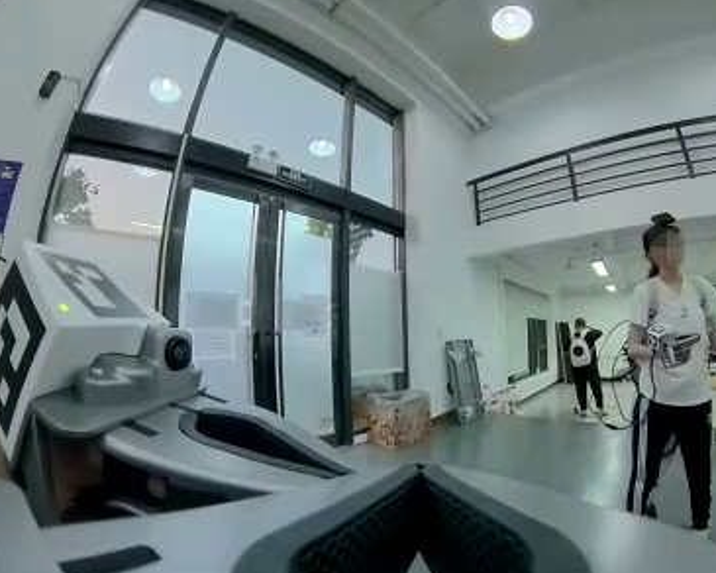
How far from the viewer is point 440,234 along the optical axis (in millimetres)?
4151

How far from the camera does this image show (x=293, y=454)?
0.136 meters

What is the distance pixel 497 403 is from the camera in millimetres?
4027

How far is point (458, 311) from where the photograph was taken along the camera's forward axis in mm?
4160

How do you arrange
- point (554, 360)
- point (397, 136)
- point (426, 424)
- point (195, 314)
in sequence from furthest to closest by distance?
point (554, 360) > point (397, 136) > point (426, 424) > point (195, 314)

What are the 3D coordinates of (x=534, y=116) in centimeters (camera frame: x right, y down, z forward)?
(273.6, -289.6, 403.3)

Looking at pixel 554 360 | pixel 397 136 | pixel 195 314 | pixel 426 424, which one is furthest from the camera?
pixel 554 360

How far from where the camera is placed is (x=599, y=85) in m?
3.194

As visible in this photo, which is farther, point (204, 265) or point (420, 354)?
point (420, 354)

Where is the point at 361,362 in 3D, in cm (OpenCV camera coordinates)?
(3.0, 87.0, 337.4)

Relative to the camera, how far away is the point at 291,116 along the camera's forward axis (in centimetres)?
326.8

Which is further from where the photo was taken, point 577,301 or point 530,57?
point 577,301

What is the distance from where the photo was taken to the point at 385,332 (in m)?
3.666

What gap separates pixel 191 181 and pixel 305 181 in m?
1.116

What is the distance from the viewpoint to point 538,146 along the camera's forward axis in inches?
154.56

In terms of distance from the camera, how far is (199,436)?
0.117 meters

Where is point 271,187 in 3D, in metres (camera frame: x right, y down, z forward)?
(-0.866, -0.981, 2.950)

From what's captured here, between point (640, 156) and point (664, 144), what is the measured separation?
0.372 meters

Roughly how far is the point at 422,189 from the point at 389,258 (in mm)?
1104

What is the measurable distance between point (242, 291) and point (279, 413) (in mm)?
1150

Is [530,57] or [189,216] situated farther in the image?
[530,57]

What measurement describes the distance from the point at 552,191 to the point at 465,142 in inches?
77.86

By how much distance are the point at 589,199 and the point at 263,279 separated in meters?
4.127
